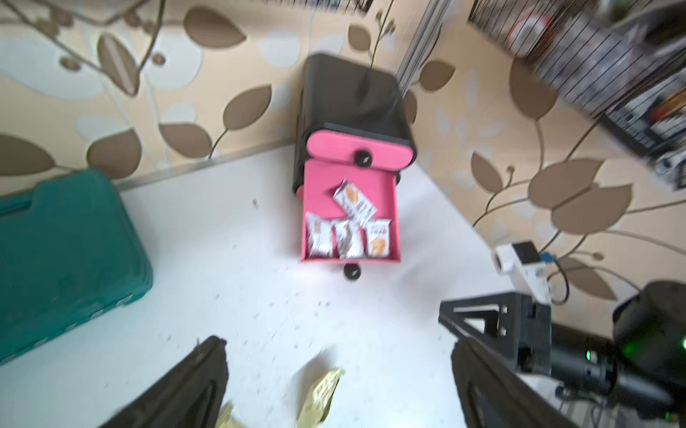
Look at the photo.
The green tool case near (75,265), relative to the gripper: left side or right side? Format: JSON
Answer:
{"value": "left"}
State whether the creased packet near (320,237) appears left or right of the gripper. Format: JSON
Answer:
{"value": "left"}
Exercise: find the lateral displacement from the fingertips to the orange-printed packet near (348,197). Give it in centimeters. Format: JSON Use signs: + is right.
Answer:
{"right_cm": 1.2}
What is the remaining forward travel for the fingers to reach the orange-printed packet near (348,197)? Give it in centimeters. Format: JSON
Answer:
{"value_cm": 32.6}
